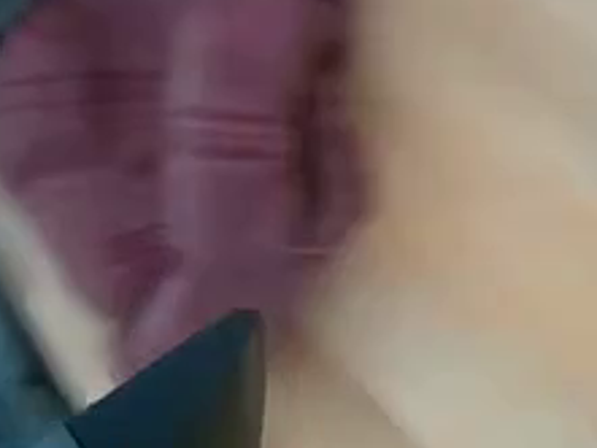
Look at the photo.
i need the depth for point x=244, y=39
24.1 cm or so.
What is the depth value of the maroon hat located at x=201, y=76?
Maybe 24.1 cm.
Please identify which of point x=236, y=271 and point x=28, y=87 is nearest the camera.
Point x=236, y=271 is the nearer one.
